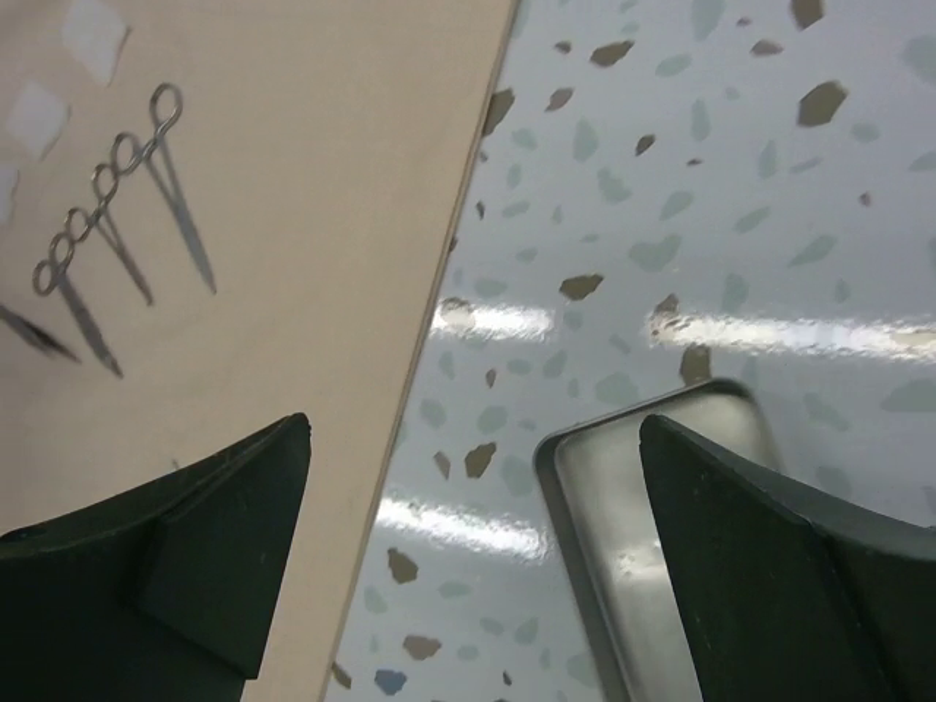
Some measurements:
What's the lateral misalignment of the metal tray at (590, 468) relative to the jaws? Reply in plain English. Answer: Measured sideways from the fingers, the position of the metal tray at (590, 468) is 4.9 cm right.
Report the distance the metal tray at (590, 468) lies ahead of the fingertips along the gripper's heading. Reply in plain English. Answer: For the fingertips to be even with the metal tray at (590, 468), the arm must advance 4.1 cm.
